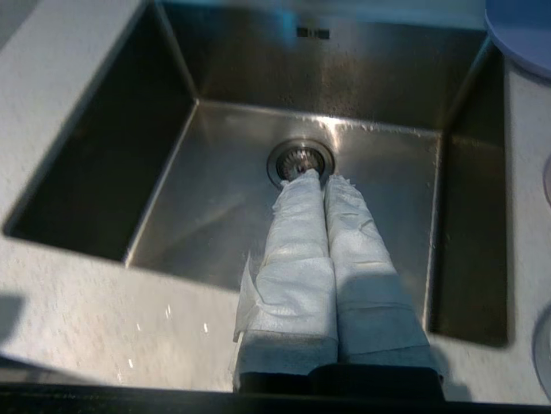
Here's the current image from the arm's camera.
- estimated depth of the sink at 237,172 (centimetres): 64.5
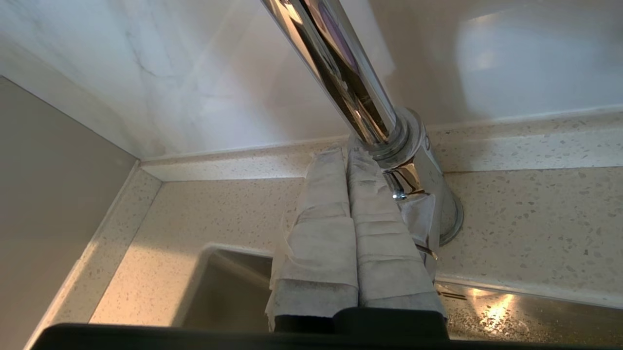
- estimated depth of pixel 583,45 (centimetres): 16.0
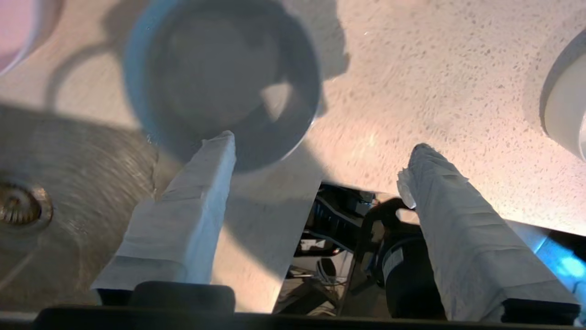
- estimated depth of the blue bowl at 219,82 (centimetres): 23.1
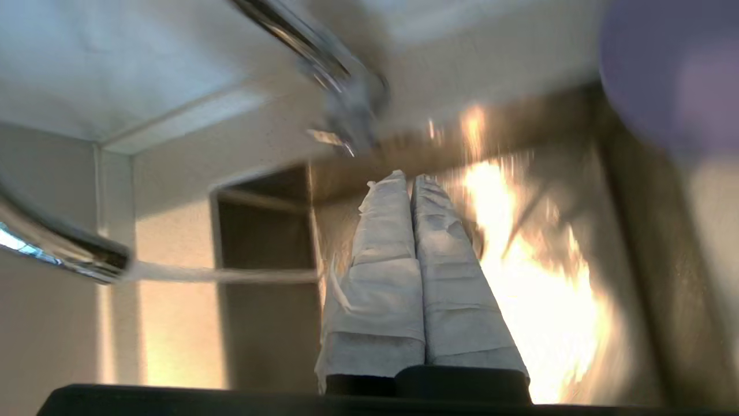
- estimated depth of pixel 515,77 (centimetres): 35.6
